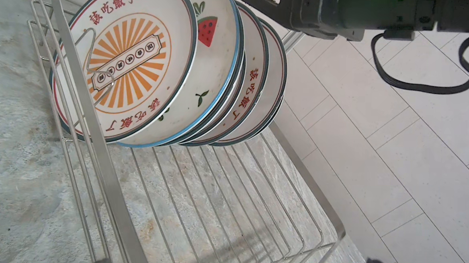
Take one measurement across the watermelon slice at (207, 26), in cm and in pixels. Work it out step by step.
Physical span: about 3.3 cm
Endpoints: (207, 16), (207, 46)
Span in the image = 46 - 16 = 30 px
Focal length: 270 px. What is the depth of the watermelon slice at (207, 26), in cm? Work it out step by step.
Distance from the camera = focal length * physical span / span in the image = 270 * 3.3 / 30 = 29.7 cm
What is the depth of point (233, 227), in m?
0.387
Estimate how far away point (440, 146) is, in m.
0.651
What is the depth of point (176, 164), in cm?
38.7
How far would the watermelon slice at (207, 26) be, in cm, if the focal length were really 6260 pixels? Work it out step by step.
Distance from the camera = focal length * physical span / span in the image = 6260 * 3.3 / 30 = 688.6 cm
